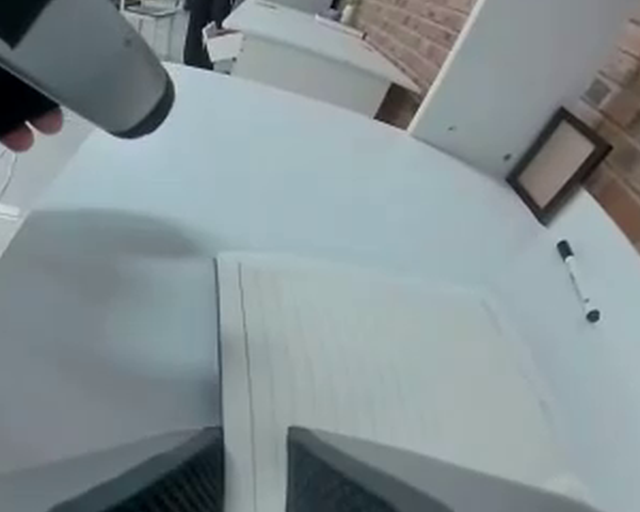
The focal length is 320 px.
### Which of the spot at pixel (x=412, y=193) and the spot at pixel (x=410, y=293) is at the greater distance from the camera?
spot at pixel (x=412, y=193)

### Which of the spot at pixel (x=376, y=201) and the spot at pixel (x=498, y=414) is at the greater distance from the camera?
spot at pixel (x=376, y=201)

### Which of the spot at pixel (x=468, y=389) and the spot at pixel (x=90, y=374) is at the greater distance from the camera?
spot at pixel (x=468, y=389)

